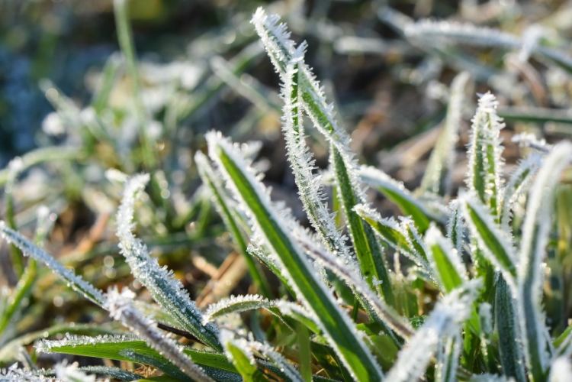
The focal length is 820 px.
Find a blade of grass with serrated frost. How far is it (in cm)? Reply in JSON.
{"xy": [334, 138], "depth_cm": 14.1}
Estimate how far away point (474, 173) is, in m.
0.144
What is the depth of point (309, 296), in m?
0.125
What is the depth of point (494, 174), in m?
0.140
